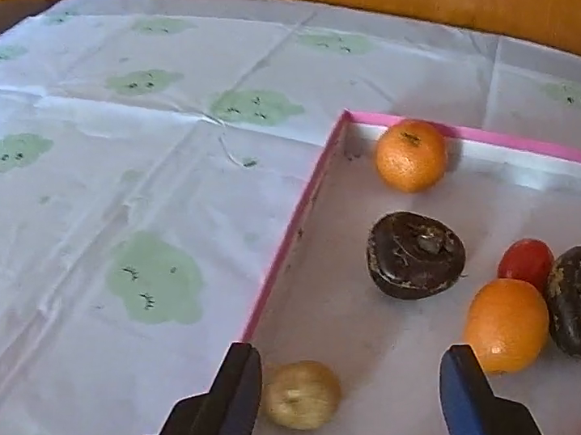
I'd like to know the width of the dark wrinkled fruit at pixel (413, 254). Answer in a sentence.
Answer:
From the image, the width of the dark wrinkled fruit at pixel (413, 254) is estimated at 4.4 centimeters.
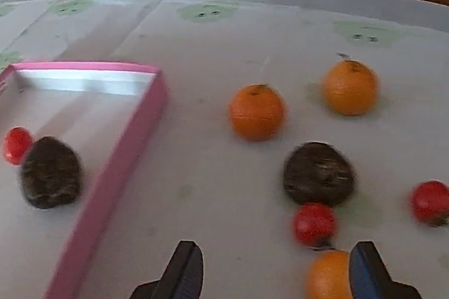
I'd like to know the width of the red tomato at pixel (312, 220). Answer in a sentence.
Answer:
From the image, the width of the red tomato at pixel (312, 220) is estimated at 2.5 centimeters.
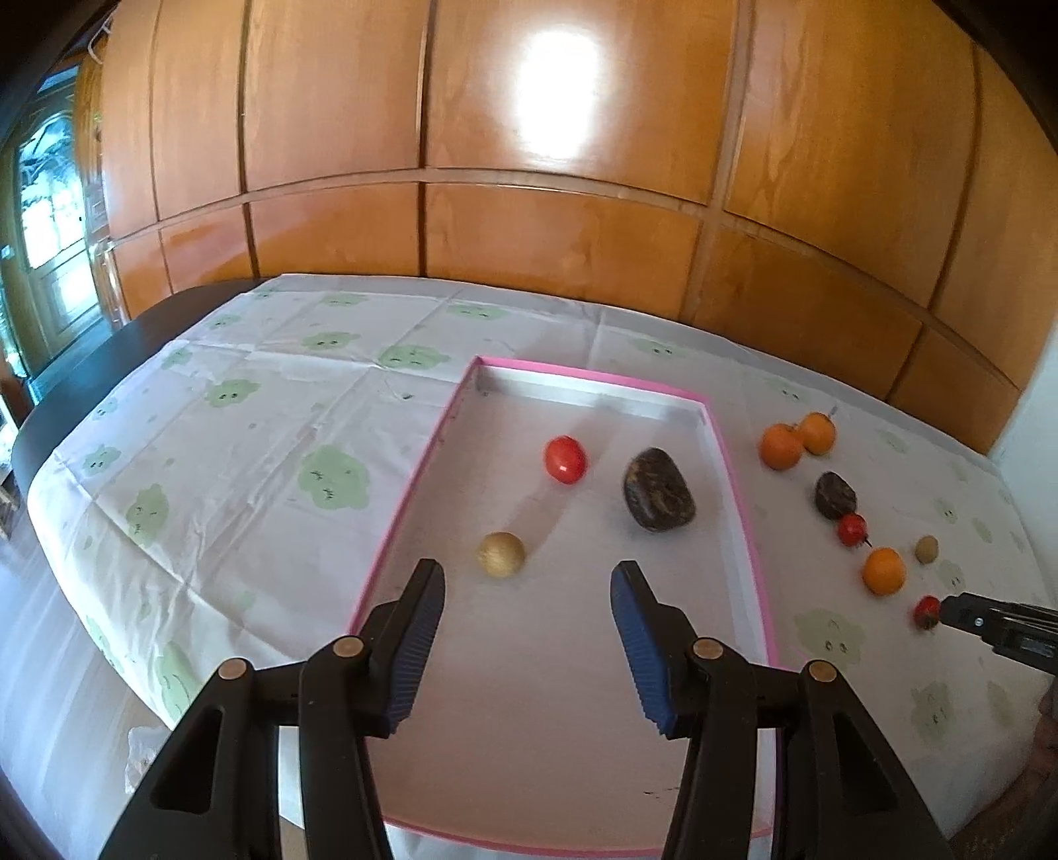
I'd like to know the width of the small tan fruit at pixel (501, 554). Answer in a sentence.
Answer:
From the image, the width of the small tan fruit at pixel (501, 554) is estimated at 2.3 centimeters.
